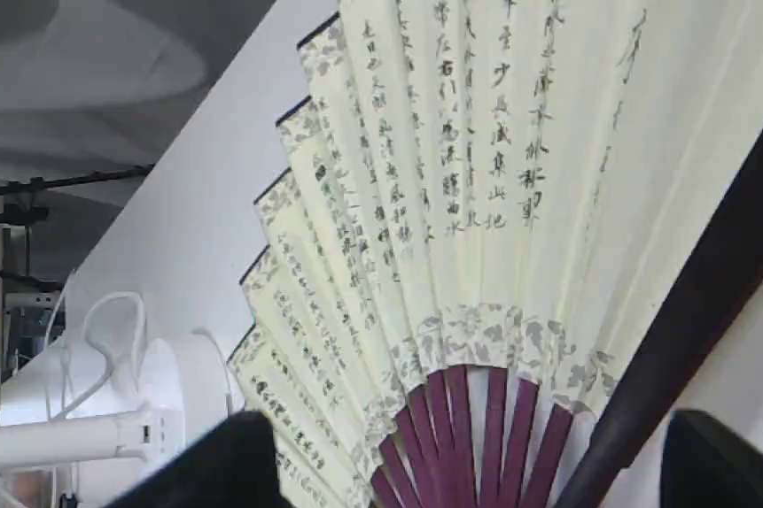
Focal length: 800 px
Q: is it lined up with the ribs at (457, 495) within 4 cm or not
A: nope
Q: Along the gripper's pointing direction, how far is the fingertip plane from the ribs at (457, 495)? No need to be exact.
A: The ribs at (457, 495) lies ahead of the gripper tips, along the gripper axis, by 14 cm.
